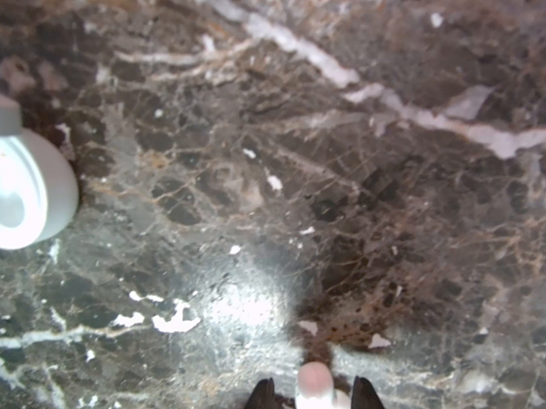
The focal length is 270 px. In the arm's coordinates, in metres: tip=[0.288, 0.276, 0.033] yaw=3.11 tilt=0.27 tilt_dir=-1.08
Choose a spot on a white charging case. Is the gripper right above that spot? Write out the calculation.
White charging case: pixel (2, 194)
Spot straight below the gripper: (308, 393)
Offset right in the picture: about -0.100 m
Offset up in the picture: about 0.064 m
Picture right, in the arm's axes = (cos(yaw), sin(yaw)) = (cos(3.11), sin(3.11)) = (-1.000, 0.032)
Picture up, in the arm's axes = (-sin(yaw), cos(yaw)) = (-0.032, -1.000)
Move = offset right * picture right + offset up * picture up = -0.100 * (-1.000, 0.032) + 0.064 * (-0.032, -1.000) = (0.098, -0.067) m
Goal = tip + move = (0.288, 0.276) + (0.098, -0.067) = (0.386, 0.209) m
Length of the move = sqrt(0.098^2 + (-0.067)^2) = 0.119 m
Lined up (within 0.02 m)? 0.119 >= 0.02, so no
